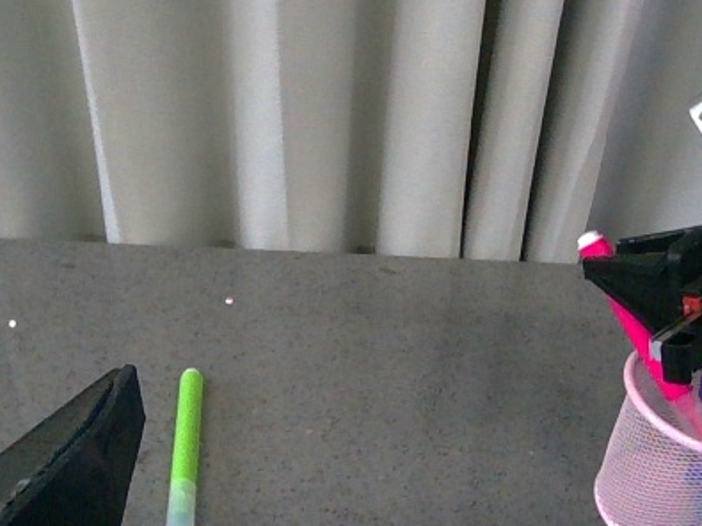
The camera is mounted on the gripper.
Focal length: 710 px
By how much does the camera's distance to the spot at (x=507, y=299) exceed its distance to the spot at (x=622, y=416)? No need to be exact. Reply in plain English.

The depth gap between the spot at (x=622, y=416) and the farther spot at (x=507, y=299) is 0.22 m.

How far away from the viewer does the spot at (x=628, y=516) sit? No need to be exact. Reply in plain English.

From the lens, the spot at (x=628, y=516) is about 0.40 m away.

From this vantage point, how far off is the spot at (x=610, y=141)? No need to be exact. Reply in plain English.

The picture puts the spot at (x=610, y=141) at a depth of 0.61 m.

At what distance from the camera does the spot at (x=269, y=118) appear? No need to be exact. Reply in plain English.

The estimated depth of the spot at (x=269, y=118) from the camera is 0.59 m.

